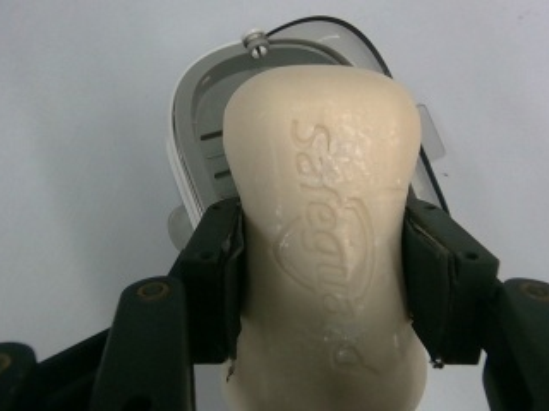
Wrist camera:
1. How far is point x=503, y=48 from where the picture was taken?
19.7 cm
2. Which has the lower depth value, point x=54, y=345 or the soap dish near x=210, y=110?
the soap dish near x=210, y=110
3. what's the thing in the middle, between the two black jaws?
It's a cream-colored bar of soap.
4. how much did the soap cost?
I can't tell its price from the photo.
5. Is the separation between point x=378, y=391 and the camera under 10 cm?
yes
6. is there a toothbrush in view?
No, there's no toothbrush in view.
